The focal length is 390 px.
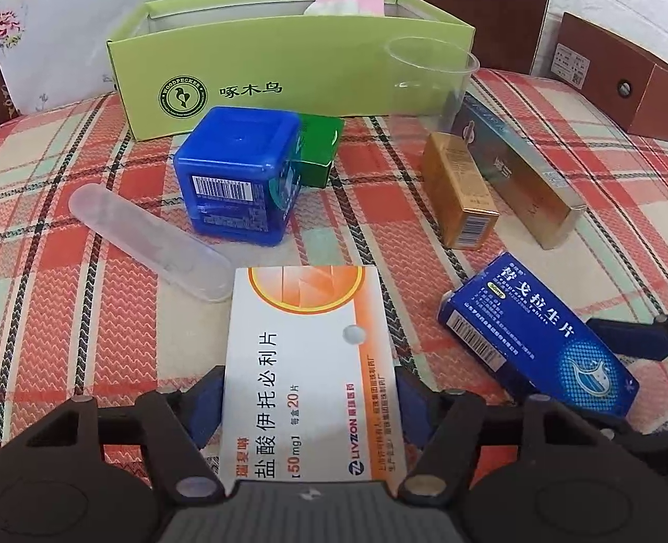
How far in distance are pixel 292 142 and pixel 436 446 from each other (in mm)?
161

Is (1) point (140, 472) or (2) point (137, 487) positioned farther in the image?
(1) point (140, 472)

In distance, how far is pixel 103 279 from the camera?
0.187m

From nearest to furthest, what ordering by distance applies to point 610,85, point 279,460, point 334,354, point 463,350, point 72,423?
point 72,423 → point 279,460 → point 334,354 → point 463,350 → point 610,85

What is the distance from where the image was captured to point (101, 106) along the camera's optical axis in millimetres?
312

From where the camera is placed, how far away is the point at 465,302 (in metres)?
0.173

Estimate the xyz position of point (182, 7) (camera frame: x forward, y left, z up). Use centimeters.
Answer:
(30.8, 14.9, 27.3)

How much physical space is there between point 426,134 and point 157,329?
0.218 metres

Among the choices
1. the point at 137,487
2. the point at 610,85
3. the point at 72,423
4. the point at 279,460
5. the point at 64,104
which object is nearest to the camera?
the point at 137,487

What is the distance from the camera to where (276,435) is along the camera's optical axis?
121 millimetres

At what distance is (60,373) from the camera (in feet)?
0.492

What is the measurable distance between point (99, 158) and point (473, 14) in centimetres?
45.2

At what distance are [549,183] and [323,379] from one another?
0.190 meters

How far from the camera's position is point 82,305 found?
175 mm

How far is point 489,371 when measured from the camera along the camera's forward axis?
0.555 ft

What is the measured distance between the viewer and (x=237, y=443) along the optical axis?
118mm

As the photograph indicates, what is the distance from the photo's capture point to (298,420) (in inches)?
4.93

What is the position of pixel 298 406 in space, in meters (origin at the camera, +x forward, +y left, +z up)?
(0.129, 0.012, -0.047)

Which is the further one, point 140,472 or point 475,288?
point 475,288

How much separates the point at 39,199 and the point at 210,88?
15.2 centimetres

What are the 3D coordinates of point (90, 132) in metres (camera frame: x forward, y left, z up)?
(0.276, 0.212, 0.124)

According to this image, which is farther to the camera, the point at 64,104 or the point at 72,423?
the point at 64,104

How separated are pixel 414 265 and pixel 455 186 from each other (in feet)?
0.171
